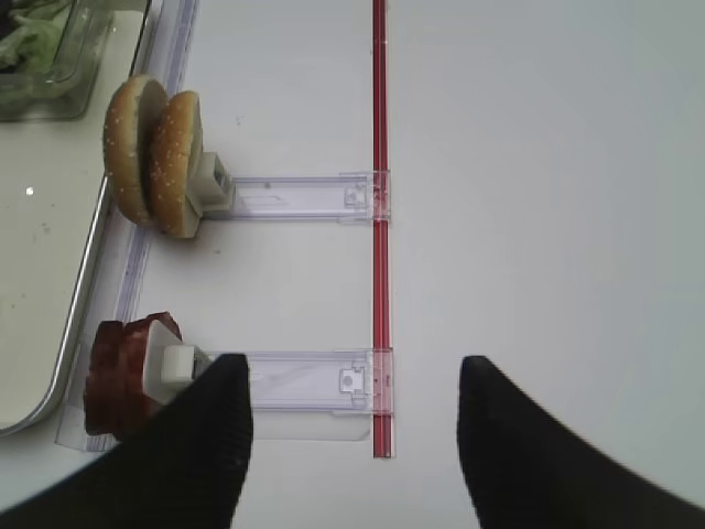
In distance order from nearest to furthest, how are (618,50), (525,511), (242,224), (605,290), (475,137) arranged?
(525,511), (605,290), (242,224), (475,137), (618,50)

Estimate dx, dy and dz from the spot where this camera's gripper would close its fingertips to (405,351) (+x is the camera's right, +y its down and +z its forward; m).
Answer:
(0.031, 0.030, 0.207)

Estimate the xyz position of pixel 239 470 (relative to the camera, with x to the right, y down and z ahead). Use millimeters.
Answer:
(-23, 45, 109)

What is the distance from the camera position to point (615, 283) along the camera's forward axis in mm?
341

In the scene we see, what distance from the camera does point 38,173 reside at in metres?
0.392

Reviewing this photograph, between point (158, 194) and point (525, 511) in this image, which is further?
point (158, 194)

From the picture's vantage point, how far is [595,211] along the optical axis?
365 millimetres

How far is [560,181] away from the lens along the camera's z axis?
0.376m

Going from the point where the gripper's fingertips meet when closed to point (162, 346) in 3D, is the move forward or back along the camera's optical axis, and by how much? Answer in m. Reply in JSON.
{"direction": "forward", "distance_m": 0.162}

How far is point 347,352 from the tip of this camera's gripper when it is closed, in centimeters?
21.0

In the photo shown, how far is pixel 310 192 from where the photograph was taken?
1.243 ft

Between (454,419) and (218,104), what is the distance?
0.938ft

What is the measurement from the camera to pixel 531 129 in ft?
1.300

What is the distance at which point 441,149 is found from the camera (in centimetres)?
39.1

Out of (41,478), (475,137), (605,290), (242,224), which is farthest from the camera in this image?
(475,137)

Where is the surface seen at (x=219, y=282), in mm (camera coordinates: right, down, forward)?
(-89, 23, 351)

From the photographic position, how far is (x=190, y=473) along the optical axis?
0.082m

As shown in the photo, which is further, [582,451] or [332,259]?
[332,259]

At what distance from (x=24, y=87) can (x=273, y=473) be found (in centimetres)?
31.2

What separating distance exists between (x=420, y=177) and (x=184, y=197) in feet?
0.535

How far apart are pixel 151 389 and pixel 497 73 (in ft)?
1.093

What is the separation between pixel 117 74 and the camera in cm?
43.3

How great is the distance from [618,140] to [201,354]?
1.047ft

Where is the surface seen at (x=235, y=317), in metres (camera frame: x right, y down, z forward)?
(-0.076, 0.044, 0.340)

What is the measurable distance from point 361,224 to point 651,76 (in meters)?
0.254

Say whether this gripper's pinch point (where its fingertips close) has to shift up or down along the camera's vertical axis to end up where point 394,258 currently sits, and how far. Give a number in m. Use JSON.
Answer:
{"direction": "up", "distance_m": 0.026}

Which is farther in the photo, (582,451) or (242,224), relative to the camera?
(242,224)
